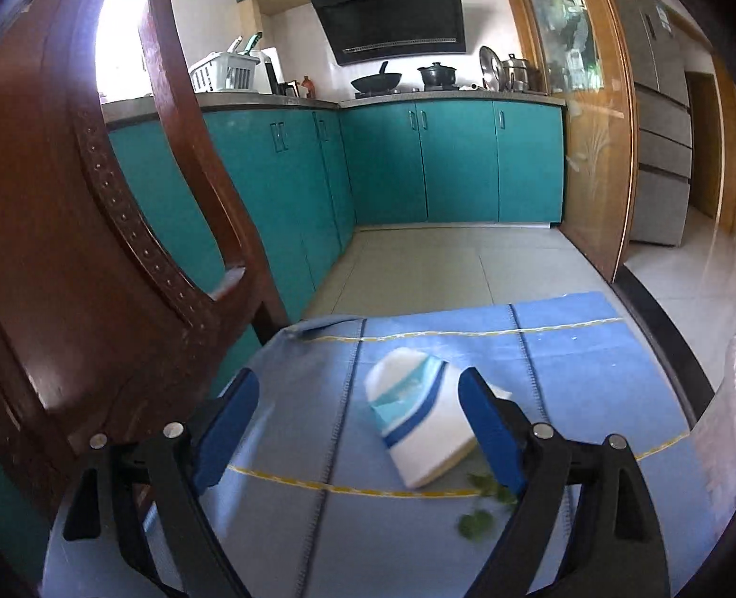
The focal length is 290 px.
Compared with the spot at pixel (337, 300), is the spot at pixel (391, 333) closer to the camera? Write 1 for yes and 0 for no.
1
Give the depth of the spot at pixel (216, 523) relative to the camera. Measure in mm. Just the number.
141
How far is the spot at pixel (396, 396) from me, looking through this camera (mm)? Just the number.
190
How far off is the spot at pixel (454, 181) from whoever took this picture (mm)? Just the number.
1462
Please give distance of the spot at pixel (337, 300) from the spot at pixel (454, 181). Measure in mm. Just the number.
936
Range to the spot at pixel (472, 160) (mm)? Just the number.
1375
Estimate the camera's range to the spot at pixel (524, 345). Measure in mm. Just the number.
245
